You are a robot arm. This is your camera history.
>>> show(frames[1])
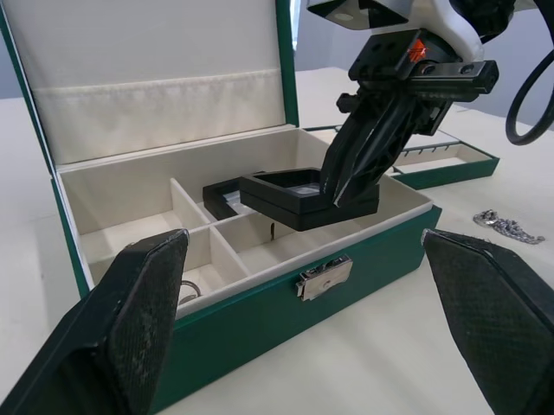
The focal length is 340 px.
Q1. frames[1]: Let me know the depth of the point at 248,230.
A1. 10.2 inches

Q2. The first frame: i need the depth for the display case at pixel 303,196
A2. 7.3 inches

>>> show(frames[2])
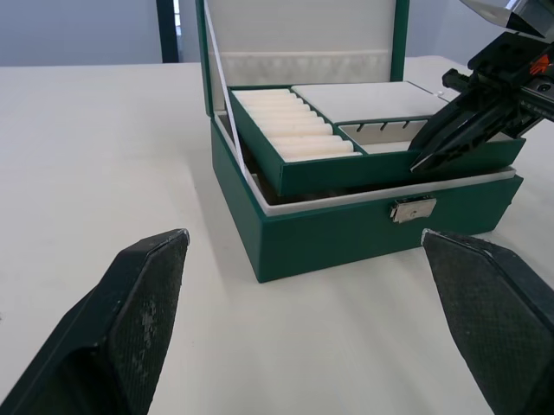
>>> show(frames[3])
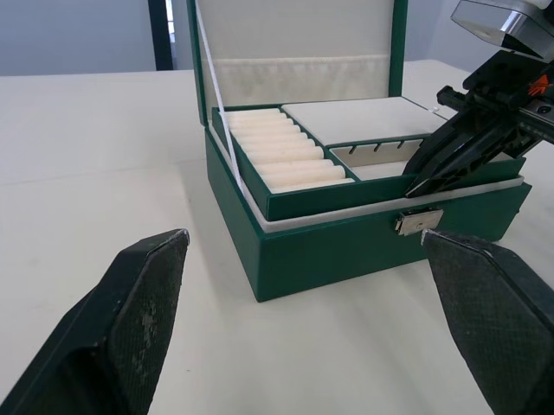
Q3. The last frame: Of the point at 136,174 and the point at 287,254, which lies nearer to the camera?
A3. The point at 287,254

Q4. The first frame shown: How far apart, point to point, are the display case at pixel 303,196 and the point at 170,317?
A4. 4.5 inches

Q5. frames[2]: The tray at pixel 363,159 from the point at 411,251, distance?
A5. 3.9 inches

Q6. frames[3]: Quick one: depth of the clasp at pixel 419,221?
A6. 9.0 inches

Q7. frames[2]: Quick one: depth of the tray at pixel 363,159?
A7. 8.8 inches

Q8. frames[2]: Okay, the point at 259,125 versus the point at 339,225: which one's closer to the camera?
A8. The point at 339,225

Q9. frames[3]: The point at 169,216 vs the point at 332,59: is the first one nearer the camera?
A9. Yes

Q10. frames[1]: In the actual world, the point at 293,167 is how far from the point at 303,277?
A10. 7.7 inches

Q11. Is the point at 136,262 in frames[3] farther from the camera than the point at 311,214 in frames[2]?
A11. No

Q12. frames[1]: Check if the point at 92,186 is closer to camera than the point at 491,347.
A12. No

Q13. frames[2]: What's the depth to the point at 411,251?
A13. 10.9 inches

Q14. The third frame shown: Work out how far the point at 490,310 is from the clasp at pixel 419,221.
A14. 6.5 inches

